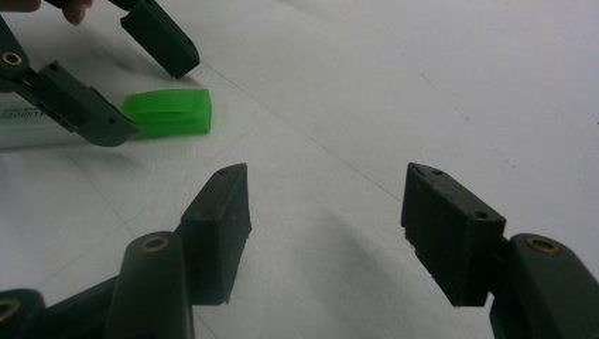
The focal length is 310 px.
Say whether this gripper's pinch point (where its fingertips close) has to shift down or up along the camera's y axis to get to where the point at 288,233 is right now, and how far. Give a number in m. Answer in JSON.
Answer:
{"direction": "down", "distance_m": 0.021}

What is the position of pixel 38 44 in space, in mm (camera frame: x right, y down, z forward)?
(-177, -85, 207)

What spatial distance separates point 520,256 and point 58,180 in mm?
183

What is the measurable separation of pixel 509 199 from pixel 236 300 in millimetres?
132

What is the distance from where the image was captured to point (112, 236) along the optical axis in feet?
0.43

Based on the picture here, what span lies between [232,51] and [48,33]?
0.437ft

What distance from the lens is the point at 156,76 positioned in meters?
0.19

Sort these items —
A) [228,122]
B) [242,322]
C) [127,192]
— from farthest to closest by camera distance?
[228,122] → [127,192] → [242,322]

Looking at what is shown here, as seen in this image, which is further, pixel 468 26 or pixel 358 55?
pixel 468 26

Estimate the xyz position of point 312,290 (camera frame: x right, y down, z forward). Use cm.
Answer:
(0.5, 4.8, 12.1)

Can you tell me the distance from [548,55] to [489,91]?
0.06 meters

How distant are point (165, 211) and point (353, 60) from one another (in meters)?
0.15

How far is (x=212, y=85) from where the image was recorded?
0.19 metres

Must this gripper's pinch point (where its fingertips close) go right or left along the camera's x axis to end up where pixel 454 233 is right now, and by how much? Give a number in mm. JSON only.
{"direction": "right", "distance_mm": 27}

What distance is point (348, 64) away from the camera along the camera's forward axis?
0.651 feet

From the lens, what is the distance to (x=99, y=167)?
0.15m

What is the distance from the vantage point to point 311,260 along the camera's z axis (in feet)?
0.42

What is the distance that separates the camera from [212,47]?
0.680 feet

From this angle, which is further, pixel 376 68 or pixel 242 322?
pixel 376 68

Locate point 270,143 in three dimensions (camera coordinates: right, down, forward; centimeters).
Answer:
(-1.5, -1.3, 16.1)

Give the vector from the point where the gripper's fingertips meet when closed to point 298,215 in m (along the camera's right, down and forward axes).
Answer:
(-0.009, 0.014, 0.026)

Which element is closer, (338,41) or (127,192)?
(127,192)

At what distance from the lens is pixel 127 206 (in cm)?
14.0

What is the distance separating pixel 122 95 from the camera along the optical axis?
0.18m

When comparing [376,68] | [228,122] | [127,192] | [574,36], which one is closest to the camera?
[127,192]

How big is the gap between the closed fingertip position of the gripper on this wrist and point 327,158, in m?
0.05

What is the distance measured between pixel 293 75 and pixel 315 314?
13.7cm
